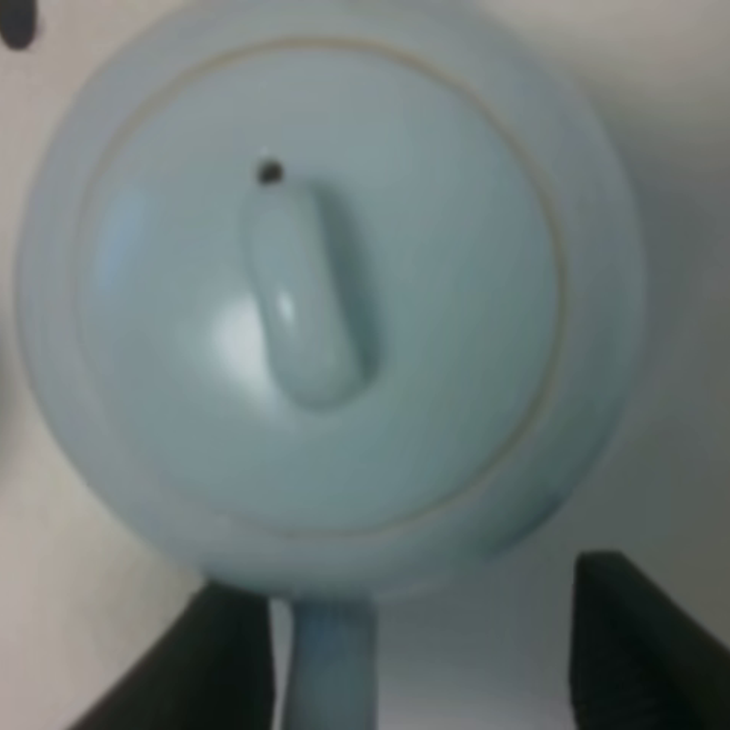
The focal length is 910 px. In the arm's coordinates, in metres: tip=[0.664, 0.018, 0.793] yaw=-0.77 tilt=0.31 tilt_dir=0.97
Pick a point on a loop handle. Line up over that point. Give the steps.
Loop handle: at (330, 669)
Spot straight below the gripper: (415, 528)
Error right in the picture ≈ -0.008 m
Error up in the picture ≈ -0.002 m
Picture right, in the arm's axes = (cos(yaw), sin(yaw)) = (cos(-0.77), sin(-0.77)) = (0.718, -0.696)
Picture up, in the arm's axes = (-sin(yaw), cos(yaw)) = (0.696, 0.718)
Move = error right · picture right + error up · picture up = -0.008 · (0.718, -0.696) + (-0.002) · (0.696, 0.718) = (-0.007, 0.004) m
New position = tip + move = (0.664, 0.018) + (-0.007, 0.004) = (0.657, 0.022) m
Distance to move = √((-0.007)² + 0.004²) = 0.008 m
Already lined up (within 0.02 m)? 0.008 < 0.02, so yes
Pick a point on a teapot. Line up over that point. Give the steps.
Teapot: at (333, 291)
Spot straight below the gripper: (415, 528)
Error right in the picture ≈ -0.006 m
Error up in the picture ≈ 0.040 m
Picture right, in the arm's axes = (cos(yaw), sin(yaw)) = (cos(-0.77), sin(-0.77)) = (0.718, -0.696)
Picture up, in the arm's axes = (-sin(yaw), cos(yaw)) = (0.696, 0.718)
Move = error right · picture right + error up · picture up = -0.006 · (0.718, -0.696) + 0.040 · (0.696, 0.718) = (0.024, 0.033) m
New position = tip + move = (0.664, 0.018) + (0.024, 0.033) = (0.688, 0.051) m
Distance to move = √(0.024² + 0.033²) = 0.041 m
Already lined up (within 0.02 m)? 0.041 ≥ 0.02, so no
